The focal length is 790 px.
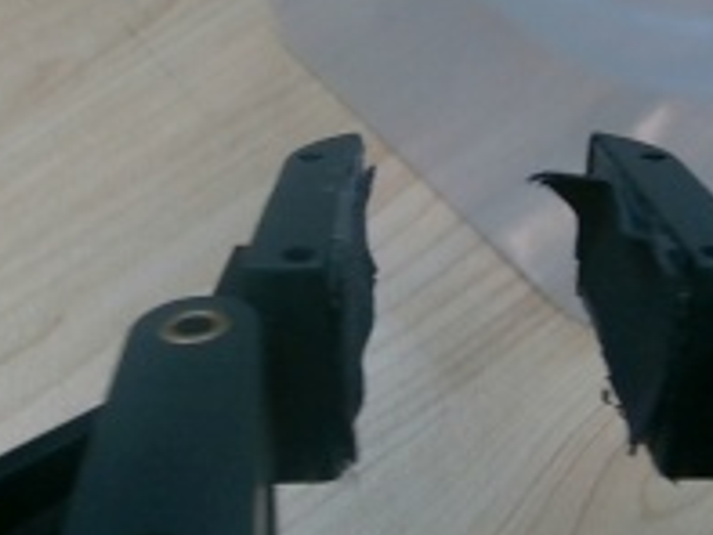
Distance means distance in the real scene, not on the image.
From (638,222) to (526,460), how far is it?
95mm

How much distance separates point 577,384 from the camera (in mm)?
180

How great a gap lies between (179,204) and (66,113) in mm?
58

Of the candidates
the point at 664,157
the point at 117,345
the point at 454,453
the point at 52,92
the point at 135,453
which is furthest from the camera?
the point at 52,92

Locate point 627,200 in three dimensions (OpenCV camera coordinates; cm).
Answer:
(3.4, -0.8, 9.5)

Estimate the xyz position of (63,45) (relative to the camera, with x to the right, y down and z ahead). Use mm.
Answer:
(-99, -76, 273)

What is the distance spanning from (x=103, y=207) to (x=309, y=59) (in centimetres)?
7.5

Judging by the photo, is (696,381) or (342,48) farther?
(342,48)

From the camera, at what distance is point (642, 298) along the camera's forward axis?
0.286ft

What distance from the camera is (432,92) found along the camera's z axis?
19.4 cm

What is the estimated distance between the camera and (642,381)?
0.09m

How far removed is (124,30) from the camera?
272 mm

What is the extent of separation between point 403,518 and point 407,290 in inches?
2.20

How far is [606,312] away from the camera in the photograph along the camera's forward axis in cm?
9.9

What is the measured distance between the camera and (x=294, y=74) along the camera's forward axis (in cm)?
24.7

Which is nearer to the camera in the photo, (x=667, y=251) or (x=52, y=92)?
(x=667, y=251)

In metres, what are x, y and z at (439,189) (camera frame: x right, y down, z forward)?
(0.023, -0.021, 0.212)

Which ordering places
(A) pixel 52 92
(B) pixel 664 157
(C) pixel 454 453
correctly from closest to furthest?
(B) pixel 664 157 → (C) pixel 454 453 → (A) pixel 52 92

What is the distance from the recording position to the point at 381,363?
0.628 feet

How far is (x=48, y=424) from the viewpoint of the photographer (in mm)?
199

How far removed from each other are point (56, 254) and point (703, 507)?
6.96 inches

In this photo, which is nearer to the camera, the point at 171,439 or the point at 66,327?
the point at 171,439

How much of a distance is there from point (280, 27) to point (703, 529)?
184 mm
